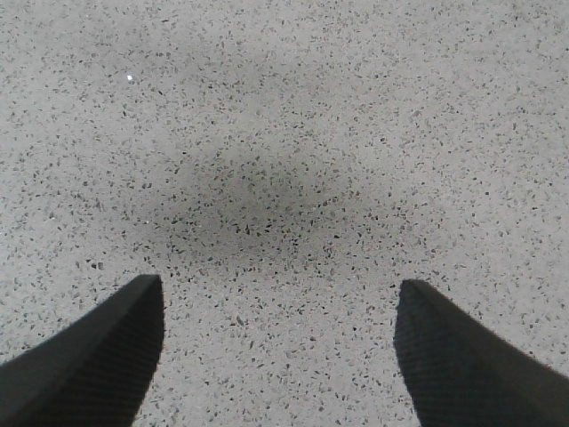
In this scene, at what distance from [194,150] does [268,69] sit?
0.072 m

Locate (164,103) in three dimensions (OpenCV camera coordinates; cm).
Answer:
(-7.2, -6.2, 27.2)

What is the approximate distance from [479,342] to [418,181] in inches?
7.58

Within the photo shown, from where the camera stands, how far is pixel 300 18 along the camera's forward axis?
29.5cm

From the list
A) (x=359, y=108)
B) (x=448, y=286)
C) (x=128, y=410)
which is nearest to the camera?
(x=128, y=410)

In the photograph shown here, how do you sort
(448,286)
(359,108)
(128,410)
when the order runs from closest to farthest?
1. (128,410)
2. (448,286)
3. (359,108)

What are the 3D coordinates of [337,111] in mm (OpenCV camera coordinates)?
(35, -58, 277)

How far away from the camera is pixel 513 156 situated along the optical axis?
0.900 feet

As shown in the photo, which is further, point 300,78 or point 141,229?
point 300,78

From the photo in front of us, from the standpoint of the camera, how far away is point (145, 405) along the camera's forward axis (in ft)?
0.736

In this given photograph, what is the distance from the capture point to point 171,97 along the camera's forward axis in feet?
0.897

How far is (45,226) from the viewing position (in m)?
0.247

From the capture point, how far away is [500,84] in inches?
11.37

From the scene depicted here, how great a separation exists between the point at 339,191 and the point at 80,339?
0.197 metres

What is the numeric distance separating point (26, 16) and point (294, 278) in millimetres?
240

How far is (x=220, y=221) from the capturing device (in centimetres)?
25.3

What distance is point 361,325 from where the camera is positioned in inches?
9.47

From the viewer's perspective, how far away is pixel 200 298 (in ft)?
0.789

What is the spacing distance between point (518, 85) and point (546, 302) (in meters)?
0.139

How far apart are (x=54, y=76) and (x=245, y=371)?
0.689 ft

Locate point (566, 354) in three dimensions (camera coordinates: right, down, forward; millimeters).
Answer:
(157, 83, 242)

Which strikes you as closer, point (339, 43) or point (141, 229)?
point (141, 229)
